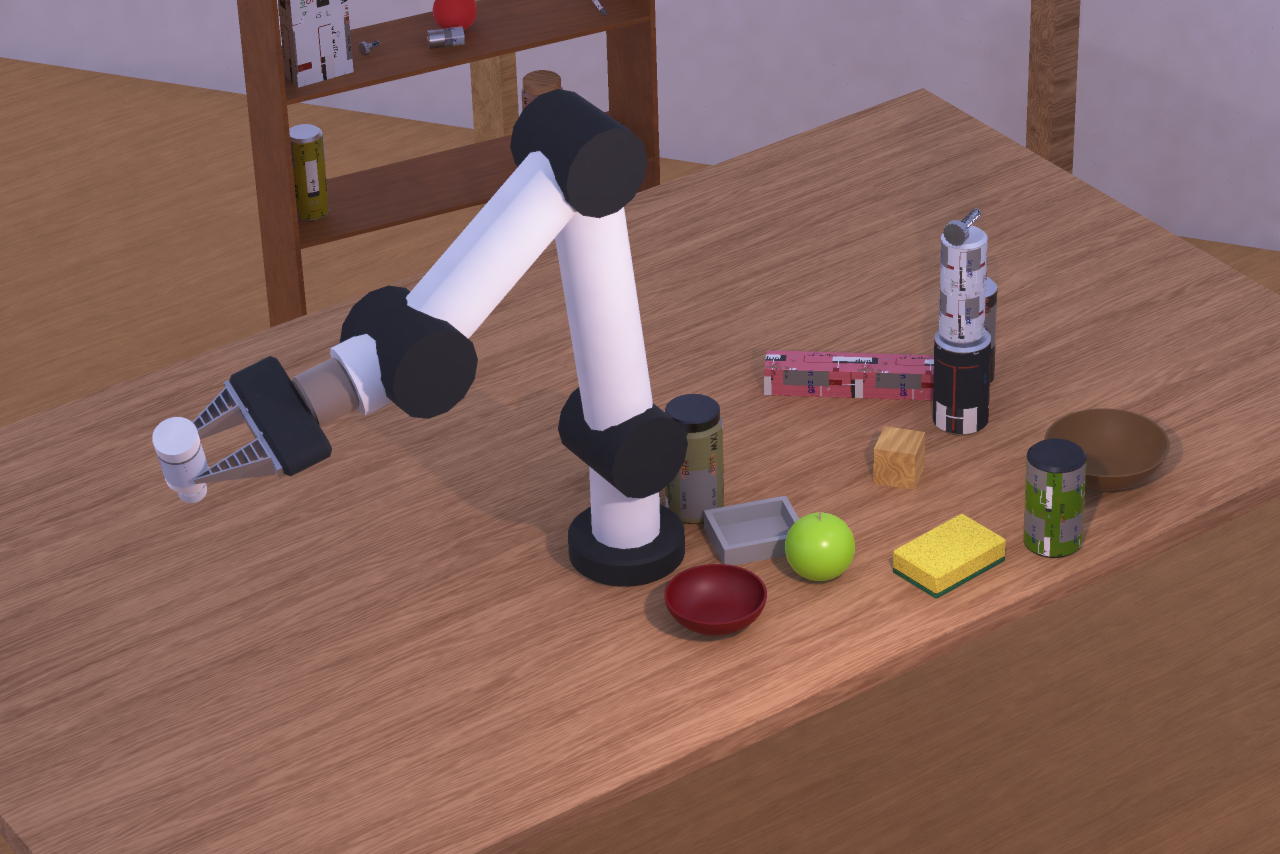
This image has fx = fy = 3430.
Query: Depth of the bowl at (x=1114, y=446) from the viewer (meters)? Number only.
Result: 4.00
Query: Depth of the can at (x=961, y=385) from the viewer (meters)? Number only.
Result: 4.00
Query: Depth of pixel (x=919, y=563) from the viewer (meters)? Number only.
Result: 3.78
